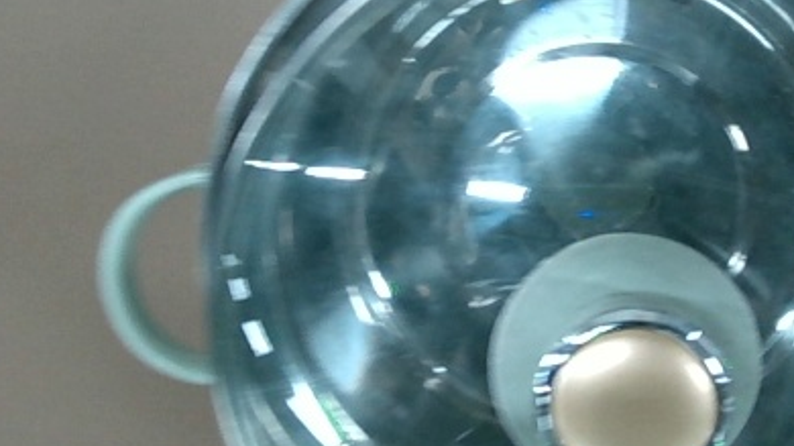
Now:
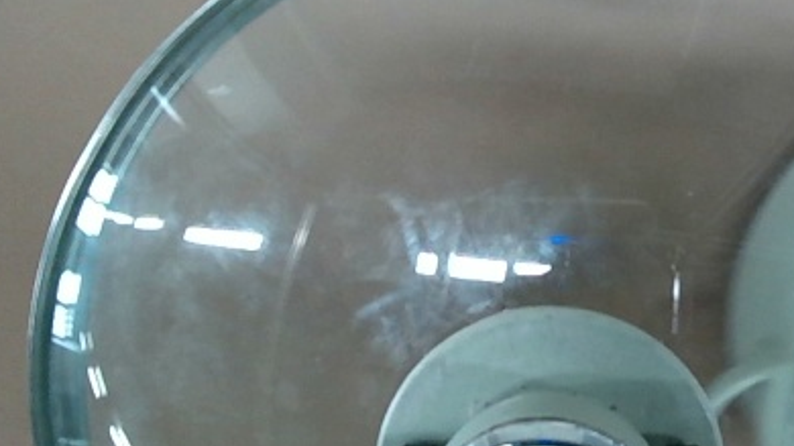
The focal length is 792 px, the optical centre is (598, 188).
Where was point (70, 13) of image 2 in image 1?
out of view
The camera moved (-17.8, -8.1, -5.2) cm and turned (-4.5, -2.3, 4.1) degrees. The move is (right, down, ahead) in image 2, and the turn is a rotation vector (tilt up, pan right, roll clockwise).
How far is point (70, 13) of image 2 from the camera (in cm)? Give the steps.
Match in image 1: out of view, so can't triangulate
Depth by eye ≈ 36.8 cm
